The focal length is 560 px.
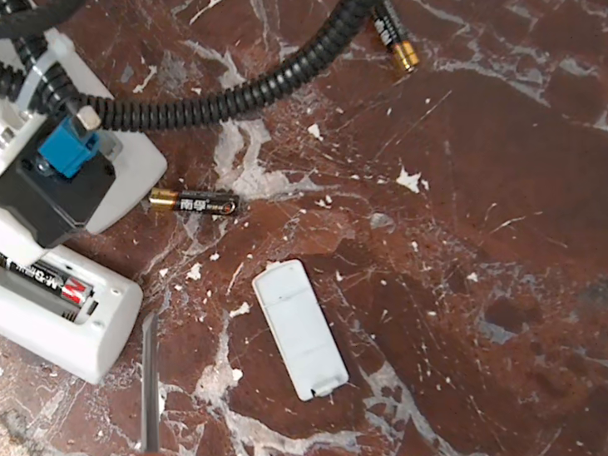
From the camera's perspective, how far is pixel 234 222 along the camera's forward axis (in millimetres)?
280

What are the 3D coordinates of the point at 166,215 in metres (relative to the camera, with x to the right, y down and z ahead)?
(-0.069, -0.006, 0.274)

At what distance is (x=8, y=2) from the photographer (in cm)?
15.4

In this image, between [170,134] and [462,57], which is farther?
[462,57]

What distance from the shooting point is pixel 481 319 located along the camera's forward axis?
0.296 metres

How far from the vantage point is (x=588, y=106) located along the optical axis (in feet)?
1.052

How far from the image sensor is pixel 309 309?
27.8 centimetres

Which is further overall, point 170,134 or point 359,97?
point 359,97

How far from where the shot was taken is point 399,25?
301mm

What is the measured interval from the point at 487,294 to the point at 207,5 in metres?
0.190

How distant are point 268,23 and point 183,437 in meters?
0.197

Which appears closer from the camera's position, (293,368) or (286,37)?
(293,368)

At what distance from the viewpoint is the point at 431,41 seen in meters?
0.312

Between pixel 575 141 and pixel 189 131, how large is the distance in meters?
0.183

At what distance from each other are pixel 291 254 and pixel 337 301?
3.0cm

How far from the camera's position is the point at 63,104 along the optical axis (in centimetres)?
16.1

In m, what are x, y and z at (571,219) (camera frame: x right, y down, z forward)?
(0.118, -0.002, 0.311)

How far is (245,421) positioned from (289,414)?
21mm

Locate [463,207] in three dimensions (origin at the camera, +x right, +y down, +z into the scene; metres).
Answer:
(0.070, -0.007, 0.303)

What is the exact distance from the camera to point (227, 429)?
10.45 inches
